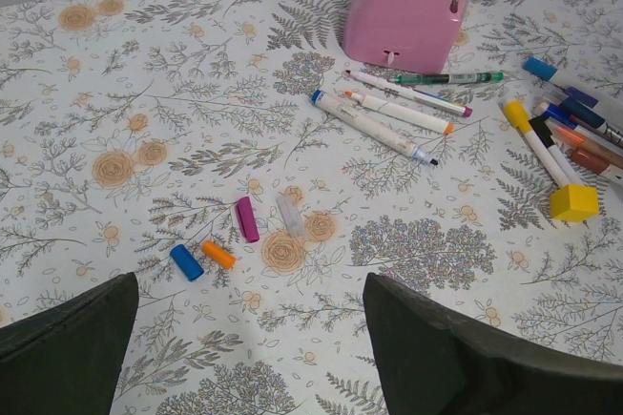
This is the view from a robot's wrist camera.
Teleop check — nudging the hand 30 centimeters forward, would it still be short of the yellow block located at (573, 200)? Yes or no?

no

Would a move to the left bring the gripper in line with the green pen located at (488, 76)? Yes or no?

no

distance gripper fingertips→the purple cap located at (244, 204)?

My estimate: 22.7 centimeters.

I need to line up with the orange cap located at (225, 259). How far sideways?

For the orange cap located at (225, 259): 2.2 centimeters to the left.

For alignment with the yellow block located at (573, 200), would you move the gripper left or right?

Right, judging by the image.

Robot self-check: advance 20 centimeters in gripper direction; still short of the green pen located at (488, 76)? Yes or no?

yes

